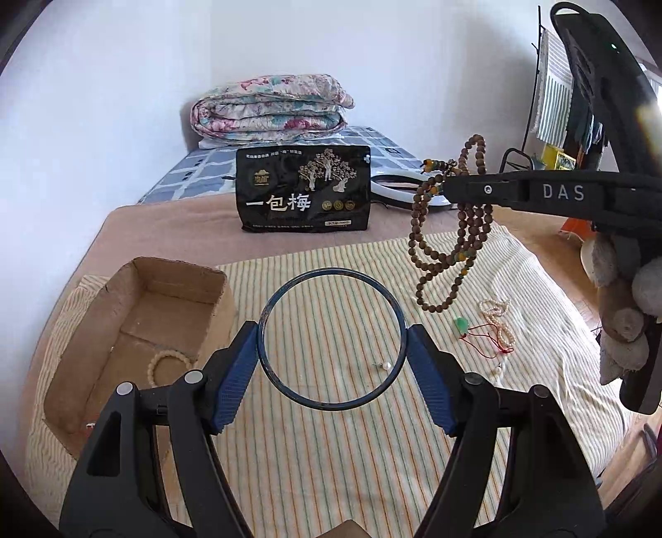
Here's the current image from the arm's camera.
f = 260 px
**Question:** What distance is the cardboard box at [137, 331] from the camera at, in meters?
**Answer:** approx. 0.250 meters

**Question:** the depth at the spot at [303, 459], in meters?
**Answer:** approx. 0.177 meters

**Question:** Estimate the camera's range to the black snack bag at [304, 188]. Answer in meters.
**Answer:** approx. 0.432 meters

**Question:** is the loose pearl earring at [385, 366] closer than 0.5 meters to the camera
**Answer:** yes

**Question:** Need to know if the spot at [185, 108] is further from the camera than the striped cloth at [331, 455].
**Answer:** yes

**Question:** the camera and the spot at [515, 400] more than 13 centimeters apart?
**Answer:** no

